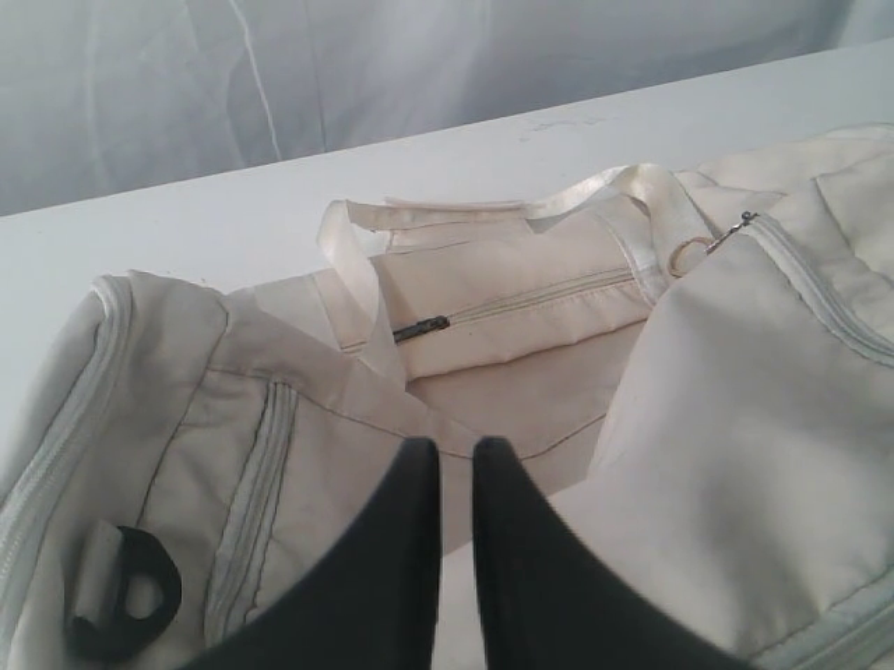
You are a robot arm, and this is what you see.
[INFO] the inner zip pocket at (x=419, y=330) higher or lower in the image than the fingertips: higher
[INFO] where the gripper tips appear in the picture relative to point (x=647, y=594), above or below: above
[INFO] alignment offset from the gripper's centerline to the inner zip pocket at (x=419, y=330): 1.9 centimetres left, 9.8 centimetres down
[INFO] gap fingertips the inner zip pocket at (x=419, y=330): 32.0 centimetres
